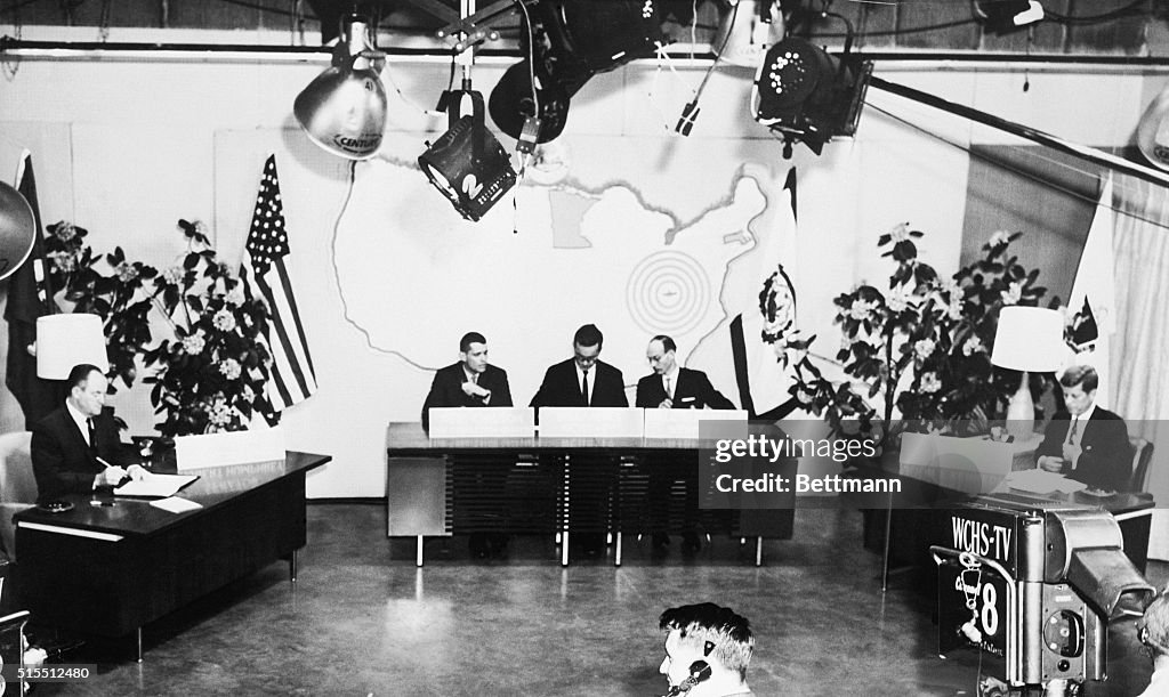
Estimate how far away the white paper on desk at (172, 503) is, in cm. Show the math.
Endpoints: (149, 502), (202, 507)
Real size: about 26.1 cm
Size in pixels = sqrt((202 - 149)^2 + (507 - 502)^2) = 53 px
Focal length: about 1100 px
Distance = focal length * real size / size in pixels = 1100 * 26.1 / 53 = 541.7 cm
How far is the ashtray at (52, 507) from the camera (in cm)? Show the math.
Endpoints: (37, 506), (73, 506)
Real size: about 17.0 cm
Size in pixels = 73 - 37 = 36 px
Distance = focal length * real size / size in pixels = 1100 * 17.0 / 36 = 519.4 cm
